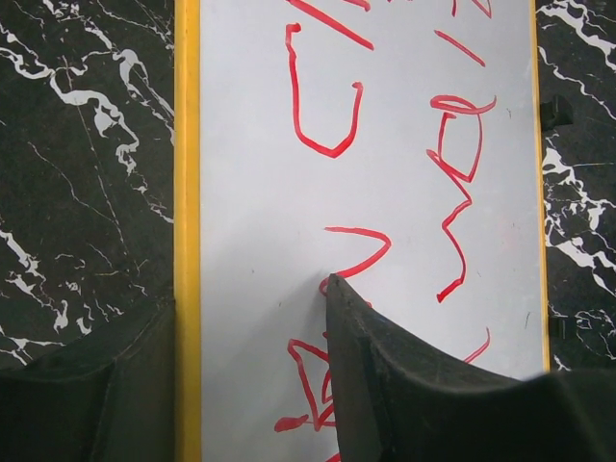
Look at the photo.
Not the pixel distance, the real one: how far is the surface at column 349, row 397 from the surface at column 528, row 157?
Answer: Measured point to point, the surface at column 349, row 397 and the surface at column 528, row 157 are 24.4 centimeters apart.
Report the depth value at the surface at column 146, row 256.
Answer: The distance between the camera and the surface at column 146, row 256 comes out to 29.7 centimeters.
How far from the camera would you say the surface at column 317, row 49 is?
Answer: The distance between the lens and the surface at column 317, row 49 is 16.9 centimeters.
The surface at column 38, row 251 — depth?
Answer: Seen from the camera, the surface at column 38, row 251 lies at a depth of 28.8 centimeters.
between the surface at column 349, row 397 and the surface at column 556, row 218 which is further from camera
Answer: Between the surface at column 349, row 397 and the surface at column 556, row 218, the more distant from the lens is the surface at column 556, row 218.
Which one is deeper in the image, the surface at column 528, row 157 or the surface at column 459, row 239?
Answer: Comparing how far the surface at column 459, row 239 and the surface at column 528, row 157 are from the camera, the farther is the surface at column 528, row 157.
